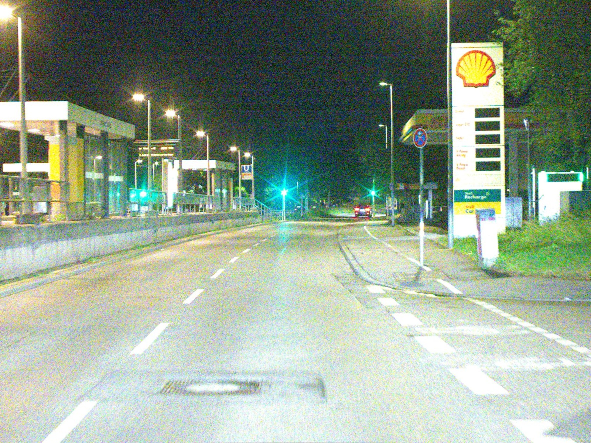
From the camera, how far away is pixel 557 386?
10360 mm

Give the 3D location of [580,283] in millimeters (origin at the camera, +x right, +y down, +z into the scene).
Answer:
(4754, 1033, 21174)

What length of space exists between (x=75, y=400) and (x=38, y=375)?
1.61 m

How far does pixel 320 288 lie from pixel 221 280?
2.55 m

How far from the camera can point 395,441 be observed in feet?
25.8

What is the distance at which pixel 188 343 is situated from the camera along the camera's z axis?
13243 millimetres

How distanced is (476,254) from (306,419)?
21036mm

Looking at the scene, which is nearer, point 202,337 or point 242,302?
point 202,337

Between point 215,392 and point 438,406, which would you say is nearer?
point 438,406

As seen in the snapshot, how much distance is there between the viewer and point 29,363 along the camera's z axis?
453 inches

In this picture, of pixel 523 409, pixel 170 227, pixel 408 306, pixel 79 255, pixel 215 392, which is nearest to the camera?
pixel 523 409

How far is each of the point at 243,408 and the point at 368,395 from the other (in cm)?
112

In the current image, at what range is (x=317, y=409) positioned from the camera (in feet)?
29.6

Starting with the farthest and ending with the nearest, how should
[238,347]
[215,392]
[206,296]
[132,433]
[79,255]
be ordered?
[79,255] → [206,296] → [238,347] → [215,392] → [132,433]

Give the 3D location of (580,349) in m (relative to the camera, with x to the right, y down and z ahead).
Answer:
(2.91, 1.30, 12.96)

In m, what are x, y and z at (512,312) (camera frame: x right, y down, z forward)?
(2.91, 1.22, 17.04)

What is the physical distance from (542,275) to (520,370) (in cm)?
1198

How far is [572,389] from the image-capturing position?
10.0 m

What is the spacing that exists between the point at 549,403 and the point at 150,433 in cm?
302

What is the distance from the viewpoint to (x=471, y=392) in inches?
390

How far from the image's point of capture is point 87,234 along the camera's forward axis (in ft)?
95.8

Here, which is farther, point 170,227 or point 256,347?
point 170,227

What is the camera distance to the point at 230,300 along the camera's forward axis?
18.9 m
